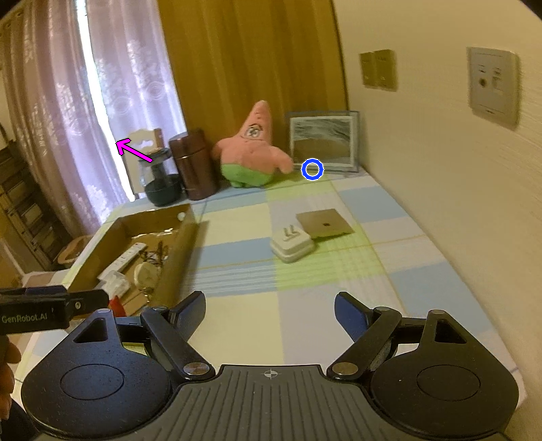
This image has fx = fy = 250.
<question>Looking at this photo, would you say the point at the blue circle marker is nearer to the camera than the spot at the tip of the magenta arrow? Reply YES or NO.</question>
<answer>YES</answer>
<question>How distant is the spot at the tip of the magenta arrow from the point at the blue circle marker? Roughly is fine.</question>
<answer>144 centimeters</answer>
